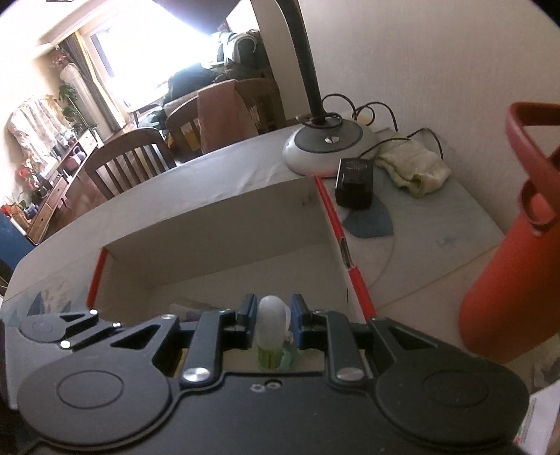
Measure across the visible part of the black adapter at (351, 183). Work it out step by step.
Actual size ≈ 5.1 cm
Edges: (335, 183), (373, 184)
Apparent size = √((373 − 335)² + (184 − 183)²) = 38 px
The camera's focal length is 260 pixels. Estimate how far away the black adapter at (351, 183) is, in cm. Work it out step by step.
Depth = focal length × actual size / apparent size = 260 × 5.1 / 38 = 34.9 cm
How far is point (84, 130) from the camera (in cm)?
325.9
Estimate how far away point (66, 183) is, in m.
2.60
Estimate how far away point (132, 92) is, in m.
3.57
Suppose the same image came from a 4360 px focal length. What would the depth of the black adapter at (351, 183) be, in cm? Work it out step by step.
Depth = focal length × actual size / apparent size = 4360 × 5.1 / 38 = 585.2 cm
